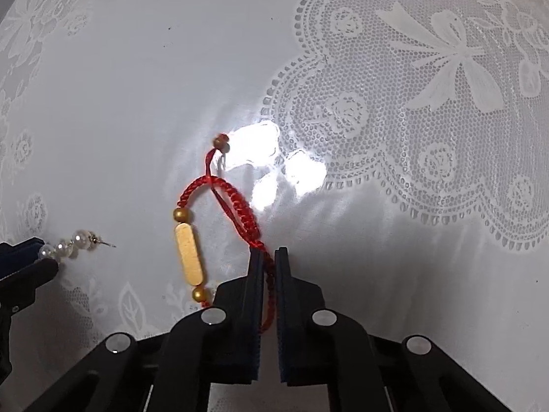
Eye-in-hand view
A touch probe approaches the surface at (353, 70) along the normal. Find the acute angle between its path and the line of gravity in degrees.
0°
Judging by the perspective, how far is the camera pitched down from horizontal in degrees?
83°
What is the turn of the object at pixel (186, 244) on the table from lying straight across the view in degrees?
74°
